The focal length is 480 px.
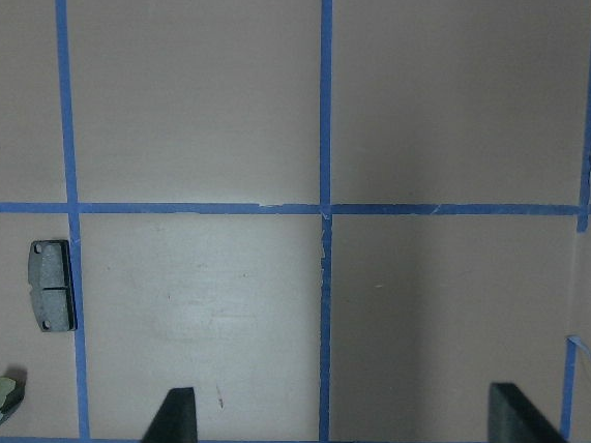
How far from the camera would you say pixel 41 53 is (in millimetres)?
440

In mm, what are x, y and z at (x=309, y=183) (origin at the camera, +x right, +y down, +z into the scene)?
(14, -35, 449)

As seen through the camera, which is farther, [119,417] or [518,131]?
[119,417]

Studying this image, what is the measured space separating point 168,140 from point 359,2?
0.700 ft

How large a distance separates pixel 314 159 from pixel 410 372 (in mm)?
228

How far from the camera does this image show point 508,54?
0.43 metres

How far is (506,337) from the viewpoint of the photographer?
464 mm

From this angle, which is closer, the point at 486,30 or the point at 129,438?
the point at 486,30

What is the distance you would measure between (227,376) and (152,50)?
316 mm

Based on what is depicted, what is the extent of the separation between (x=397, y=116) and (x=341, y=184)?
81mm

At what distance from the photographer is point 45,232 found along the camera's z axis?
1.510 ft

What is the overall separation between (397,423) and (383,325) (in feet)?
0.34

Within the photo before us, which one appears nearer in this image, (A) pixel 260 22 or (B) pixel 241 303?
(A) pixel 260 22

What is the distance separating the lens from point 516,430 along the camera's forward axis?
12.4 cm

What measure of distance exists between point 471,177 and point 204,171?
249 millimetres

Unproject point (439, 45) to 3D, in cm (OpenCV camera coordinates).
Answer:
(13.0, -15.9, 43.2)

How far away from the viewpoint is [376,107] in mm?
440

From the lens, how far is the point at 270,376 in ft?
1.55

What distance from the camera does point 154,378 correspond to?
476 millimetres

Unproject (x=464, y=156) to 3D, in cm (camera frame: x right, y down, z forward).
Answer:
(15.7, -6.0, 44.4)

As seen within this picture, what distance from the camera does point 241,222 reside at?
1.493 ft
